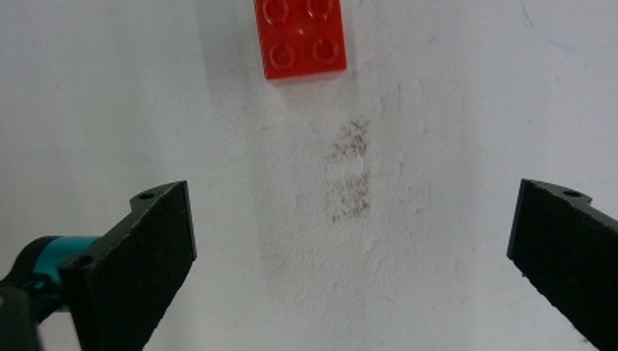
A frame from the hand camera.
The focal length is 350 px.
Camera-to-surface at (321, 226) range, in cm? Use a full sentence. From where the picture was taken, the surface at (321, 226) is about 18.9 centimetres away.
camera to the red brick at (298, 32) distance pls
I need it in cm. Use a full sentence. The red brick at (298, 32) lies at roughly 13.0 centimetres from the camera.
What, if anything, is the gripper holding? The gripper isn't holding anything.
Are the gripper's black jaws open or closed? Open
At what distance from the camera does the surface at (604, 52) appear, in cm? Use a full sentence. The camera is separated from the surface at (604, 52) by 17.9 centimetres.
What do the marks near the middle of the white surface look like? They are two patches of small dark brownish speckles.
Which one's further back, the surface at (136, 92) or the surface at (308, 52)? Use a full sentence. Of the surface at (136, 92) and the surface at (308, 52), the more remote from the camera is the surface at (136, 92).
